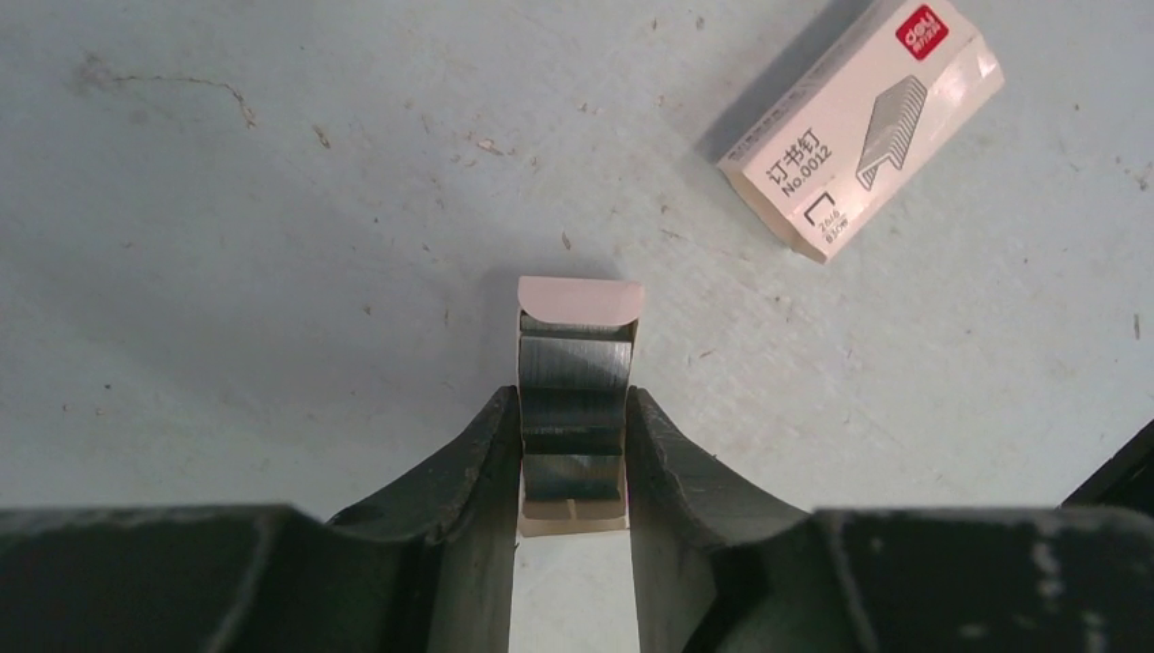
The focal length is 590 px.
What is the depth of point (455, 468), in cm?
9.0
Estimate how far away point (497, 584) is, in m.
0.09
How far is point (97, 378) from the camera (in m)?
0.15
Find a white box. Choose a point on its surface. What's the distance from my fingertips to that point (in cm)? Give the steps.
Where the fingertips would meet: pixel (573, 398), depth ≈ 14.9 cm
White box: pixel (907, 74), depth ≈ 12.2 cm
Ahead = object depth - fingertip depth = 12.2 - 14.9 = -2.7 cm
Right of the fingertips ≈ 7.1 cm
Down from the fingertips ≈ -7.1 cm
Total distance = √(ahead² + right² + down²) = √((-2.7)² + 7.1² + (-7.1)²) = 10.4 cm
